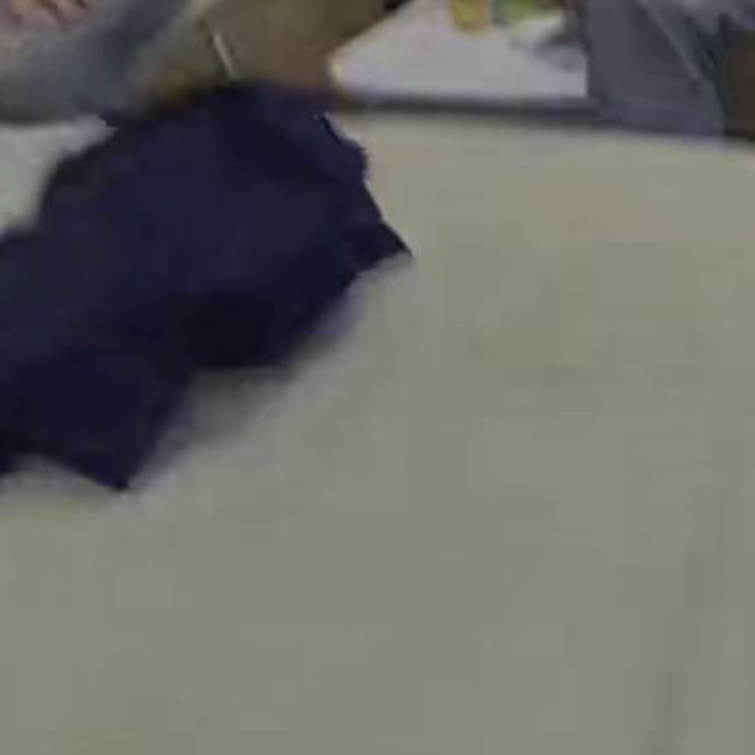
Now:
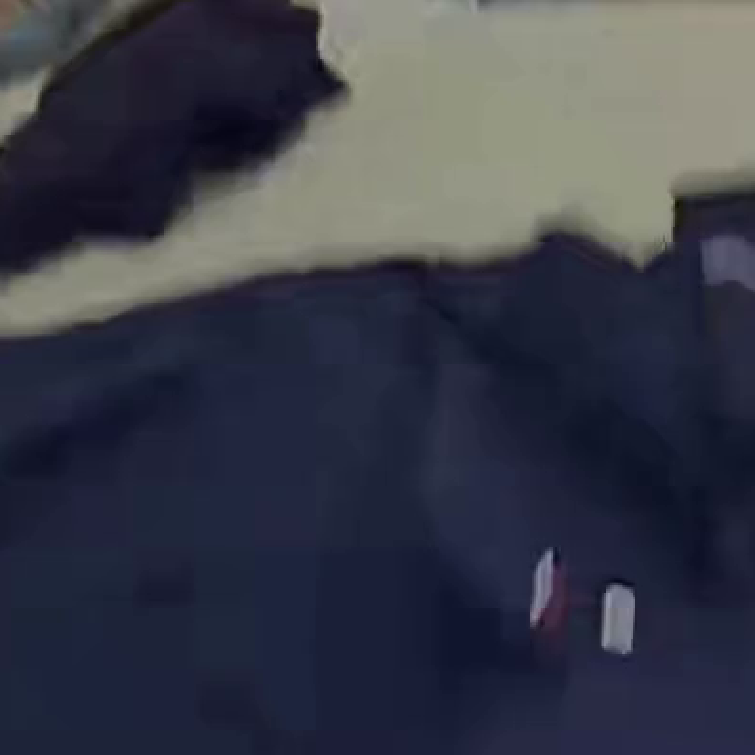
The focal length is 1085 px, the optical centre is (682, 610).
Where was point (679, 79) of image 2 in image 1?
out of view
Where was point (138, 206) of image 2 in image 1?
[105, 428]
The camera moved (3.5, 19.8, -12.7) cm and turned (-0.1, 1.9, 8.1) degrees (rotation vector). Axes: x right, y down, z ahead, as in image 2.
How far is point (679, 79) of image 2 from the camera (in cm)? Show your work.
Match in image 1: out of view, so can't triangulate
Estimated depth: about 67.4 cm
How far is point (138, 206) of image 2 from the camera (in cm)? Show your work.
Match in image 1: (105, 428)
Lens distortion: too large to triangulate
Estimated depth: about 57.4 cm
